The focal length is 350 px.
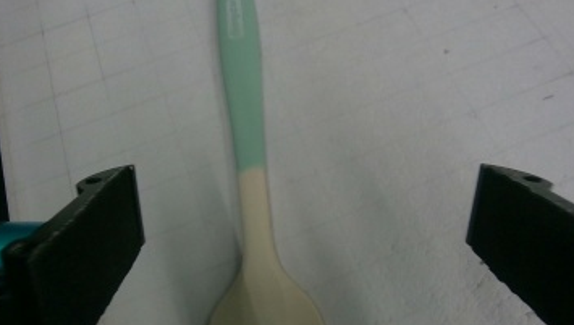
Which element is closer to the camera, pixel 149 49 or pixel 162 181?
pixel 162 181

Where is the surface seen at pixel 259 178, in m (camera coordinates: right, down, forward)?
(-0.011, 0.006, 0.140)

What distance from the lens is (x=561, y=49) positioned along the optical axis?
16.0 centimetres

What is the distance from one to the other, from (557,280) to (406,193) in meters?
0.070

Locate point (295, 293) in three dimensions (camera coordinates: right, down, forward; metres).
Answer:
(0.003, 0.047, 0.125)

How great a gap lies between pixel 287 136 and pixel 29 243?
0.335ft

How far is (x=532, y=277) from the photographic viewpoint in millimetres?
75

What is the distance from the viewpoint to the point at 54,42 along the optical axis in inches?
6.43

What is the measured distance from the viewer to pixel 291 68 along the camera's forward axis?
0.516 feet

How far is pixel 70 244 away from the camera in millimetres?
64

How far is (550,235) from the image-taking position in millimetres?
71

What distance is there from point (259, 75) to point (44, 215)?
4.20 inches

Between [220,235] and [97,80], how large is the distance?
0.093m

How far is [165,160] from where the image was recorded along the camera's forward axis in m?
0.144

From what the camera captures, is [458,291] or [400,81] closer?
[458,291]

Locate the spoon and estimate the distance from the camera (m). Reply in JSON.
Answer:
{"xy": [251, 172], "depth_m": 0.141}

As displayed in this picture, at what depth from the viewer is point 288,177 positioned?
141 mm
